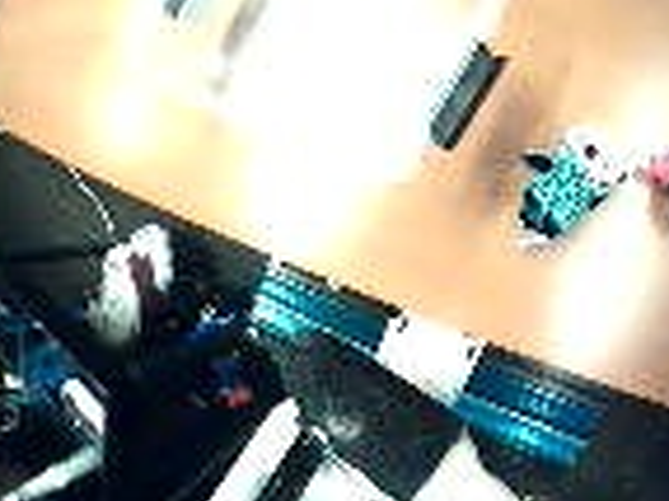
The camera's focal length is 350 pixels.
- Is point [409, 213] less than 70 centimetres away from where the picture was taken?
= yep
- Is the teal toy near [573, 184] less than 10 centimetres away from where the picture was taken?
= nope
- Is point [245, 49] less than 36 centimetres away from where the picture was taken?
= nope
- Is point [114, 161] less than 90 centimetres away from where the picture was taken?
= yep
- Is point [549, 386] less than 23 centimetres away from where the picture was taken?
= nope
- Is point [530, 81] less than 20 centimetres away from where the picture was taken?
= nope
